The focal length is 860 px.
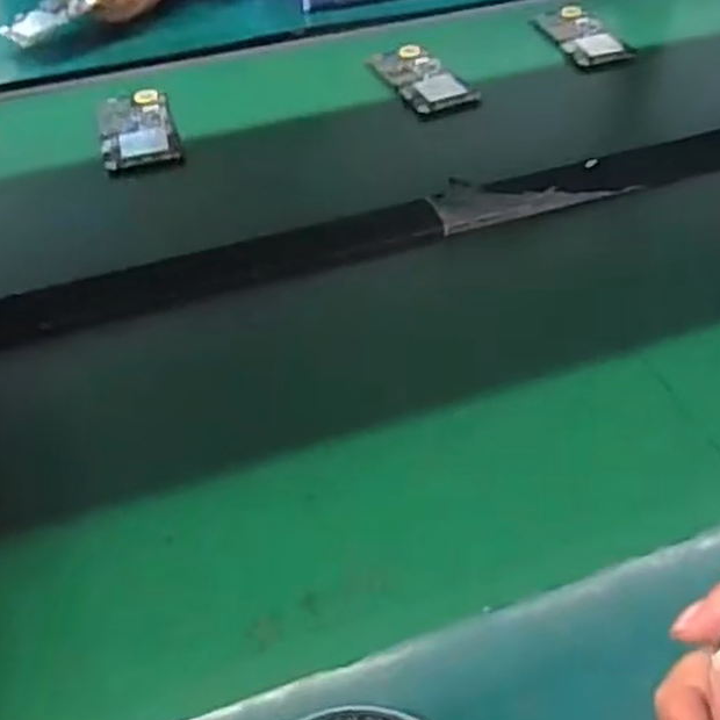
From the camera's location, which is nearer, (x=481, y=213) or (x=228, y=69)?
(x=481, y=213)

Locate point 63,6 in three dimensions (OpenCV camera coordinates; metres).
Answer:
(-0.298, -0.356, 0.855)

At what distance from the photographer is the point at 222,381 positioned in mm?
594

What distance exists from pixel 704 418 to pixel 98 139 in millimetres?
542

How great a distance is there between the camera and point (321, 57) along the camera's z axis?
0.841 metres

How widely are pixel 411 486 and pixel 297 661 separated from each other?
11.2 cm

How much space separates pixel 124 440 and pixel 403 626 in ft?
0.749

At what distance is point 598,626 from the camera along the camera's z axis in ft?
1.351

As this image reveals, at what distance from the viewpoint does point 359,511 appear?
1.590ft

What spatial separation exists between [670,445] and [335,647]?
0.230m

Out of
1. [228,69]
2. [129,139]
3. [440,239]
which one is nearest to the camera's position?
[440,239]

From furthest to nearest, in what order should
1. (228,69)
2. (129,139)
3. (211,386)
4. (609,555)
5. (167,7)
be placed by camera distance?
(167,7) > (228,69) > (129,139) > (211,386) > (609,555)

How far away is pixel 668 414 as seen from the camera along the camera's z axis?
0.525m

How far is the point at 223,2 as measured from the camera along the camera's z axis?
3.328ft

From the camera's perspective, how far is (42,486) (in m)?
0.541

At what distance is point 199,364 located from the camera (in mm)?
600

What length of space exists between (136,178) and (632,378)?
445 mm

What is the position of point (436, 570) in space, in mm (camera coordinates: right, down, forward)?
(40, 111, 459)

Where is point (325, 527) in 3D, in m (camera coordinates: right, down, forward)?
(-0.019, 0.092, 0.481)

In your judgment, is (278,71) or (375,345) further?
(278,71)

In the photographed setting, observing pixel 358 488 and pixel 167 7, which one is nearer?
pixel 358 488

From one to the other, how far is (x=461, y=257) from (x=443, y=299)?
0.041 metres

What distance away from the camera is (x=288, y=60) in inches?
32.81
